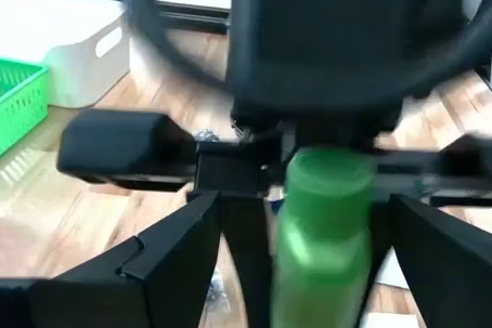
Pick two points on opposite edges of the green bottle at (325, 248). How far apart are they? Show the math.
Physical span ≈ 2.5 cm
Endpoints: (277, 244), (369, 252)
Span in the image = sqrt((369 - 277)^2 + (252 - 244)^2) = 92 px
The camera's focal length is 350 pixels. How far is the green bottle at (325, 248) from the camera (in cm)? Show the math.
Distance = focal length * physical span / span in the image = 350 * 2.5 / 92 = 9.5 cm
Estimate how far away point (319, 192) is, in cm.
8.7
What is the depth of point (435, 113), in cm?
47.1
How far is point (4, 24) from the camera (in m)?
0.464
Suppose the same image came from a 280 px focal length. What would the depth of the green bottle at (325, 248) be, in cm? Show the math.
Distance = focal length * physical span / span in the image = 280 * 2.5 / 92 = 7.6 cm
